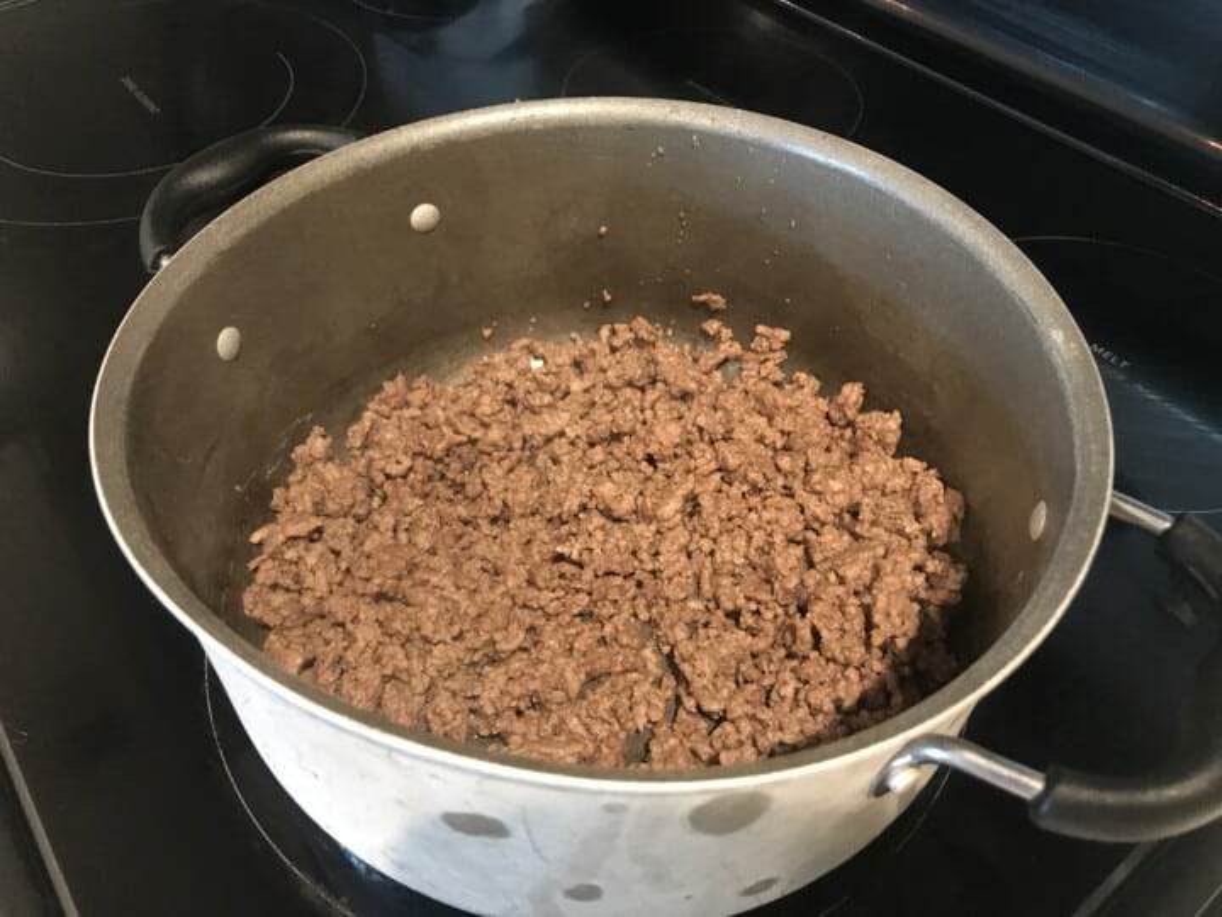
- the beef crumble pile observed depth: 23 in
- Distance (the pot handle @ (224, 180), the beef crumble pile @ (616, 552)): 7 in
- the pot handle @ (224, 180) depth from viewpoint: 22 in
